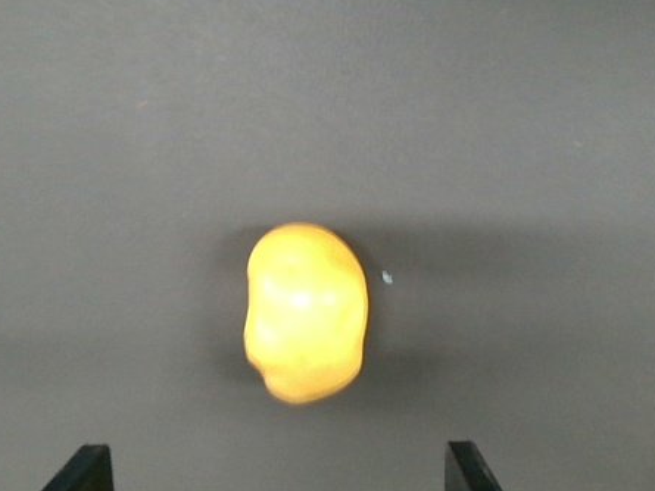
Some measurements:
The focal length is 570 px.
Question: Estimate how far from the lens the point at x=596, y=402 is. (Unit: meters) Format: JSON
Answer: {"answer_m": 0.352}

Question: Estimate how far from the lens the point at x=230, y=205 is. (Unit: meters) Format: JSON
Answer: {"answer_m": 0.317}

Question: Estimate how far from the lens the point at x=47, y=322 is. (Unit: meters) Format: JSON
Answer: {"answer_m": 0.325}

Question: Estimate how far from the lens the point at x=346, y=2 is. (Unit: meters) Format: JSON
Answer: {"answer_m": 0.298}

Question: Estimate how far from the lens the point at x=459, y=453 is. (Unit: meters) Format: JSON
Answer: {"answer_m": 0.139}

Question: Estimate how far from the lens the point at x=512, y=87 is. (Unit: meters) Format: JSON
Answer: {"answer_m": 0.311}

